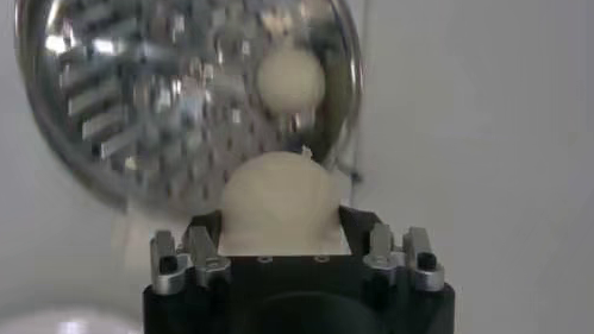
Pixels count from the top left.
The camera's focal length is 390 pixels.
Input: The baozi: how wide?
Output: Approximately 2.7 inches.
